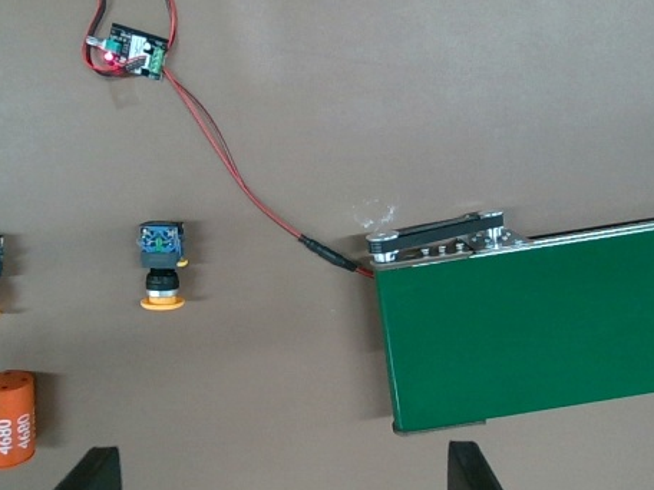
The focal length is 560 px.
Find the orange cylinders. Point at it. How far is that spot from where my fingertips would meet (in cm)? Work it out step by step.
Where the fingertips would meet: pixel (288, 456), depth ≈ 16.4 cm
Orange cylinders: pixel (2, 417), depth ≈ 50.3 cm
Ahead = object depth − fingertip depth = 50.3 − 16.4 = 33.9 cm
Right of the fingertips ≈ -28.3 cm
Down from the fingertips ≈ 9.4 cm
Straight-line distance = √(ahead² + right² + down²) = √(33.9² + (-28.3)² + 9.4²) = 45.1 cm
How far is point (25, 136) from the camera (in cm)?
49.0
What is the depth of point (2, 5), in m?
0.465
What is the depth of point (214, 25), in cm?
47.5
